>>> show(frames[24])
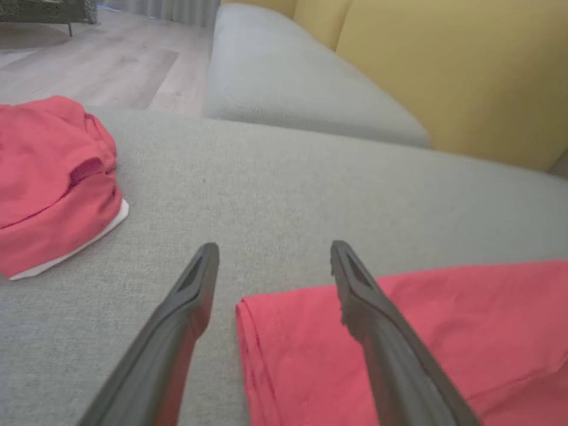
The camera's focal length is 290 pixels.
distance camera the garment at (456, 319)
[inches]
8.5
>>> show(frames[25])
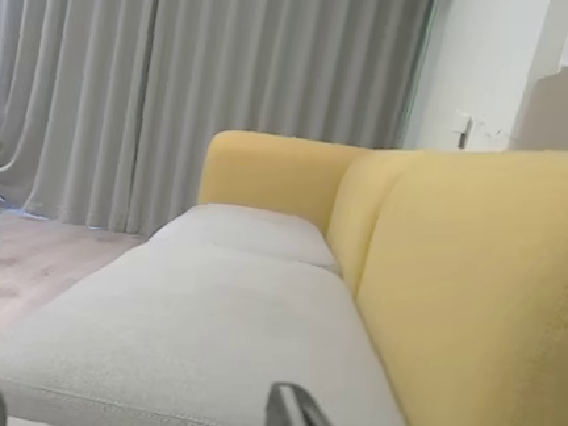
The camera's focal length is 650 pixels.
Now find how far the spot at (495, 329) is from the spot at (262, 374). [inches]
9.9
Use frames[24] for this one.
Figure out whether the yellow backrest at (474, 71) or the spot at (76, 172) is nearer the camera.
spot at (76, 172)
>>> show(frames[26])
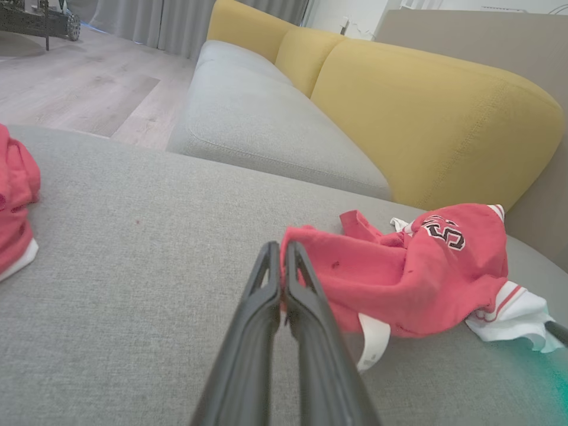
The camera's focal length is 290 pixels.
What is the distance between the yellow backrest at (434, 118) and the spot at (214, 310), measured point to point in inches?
28.8
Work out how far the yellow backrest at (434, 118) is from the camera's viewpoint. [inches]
28.2
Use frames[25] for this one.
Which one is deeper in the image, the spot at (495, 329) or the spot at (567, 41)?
spot at (567, 41)
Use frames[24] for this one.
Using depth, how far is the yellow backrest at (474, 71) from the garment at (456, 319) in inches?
26.9
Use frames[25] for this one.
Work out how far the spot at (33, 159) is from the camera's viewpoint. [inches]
142.8
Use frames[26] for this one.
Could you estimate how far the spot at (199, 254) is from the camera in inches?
9.7
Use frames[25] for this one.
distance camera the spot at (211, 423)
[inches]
26.5
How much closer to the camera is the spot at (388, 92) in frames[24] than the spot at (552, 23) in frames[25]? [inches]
34.0
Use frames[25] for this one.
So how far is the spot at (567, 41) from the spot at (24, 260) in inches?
76.6
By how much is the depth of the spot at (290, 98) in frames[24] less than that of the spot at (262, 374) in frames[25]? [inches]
5.8
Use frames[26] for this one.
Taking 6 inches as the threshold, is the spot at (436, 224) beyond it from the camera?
yes
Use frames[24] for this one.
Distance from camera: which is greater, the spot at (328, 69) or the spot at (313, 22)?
spot at (313, 22)
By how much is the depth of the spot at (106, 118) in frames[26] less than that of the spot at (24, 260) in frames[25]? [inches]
52.7
